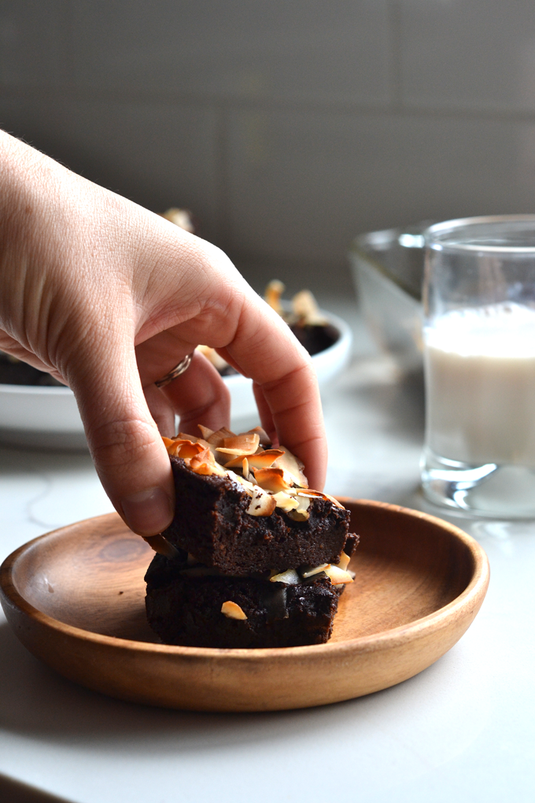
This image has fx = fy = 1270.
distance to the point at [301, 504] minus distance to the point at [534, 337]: -8.6 cm
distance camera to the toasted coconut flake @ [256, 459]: 38.6 cm
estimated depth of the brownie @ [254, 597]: 37.0 cm
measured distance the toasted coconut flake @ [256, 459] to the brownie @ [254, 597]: 4.3 cm
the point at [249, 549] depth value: 37.1 cm
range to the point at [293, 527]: 37.7 cm
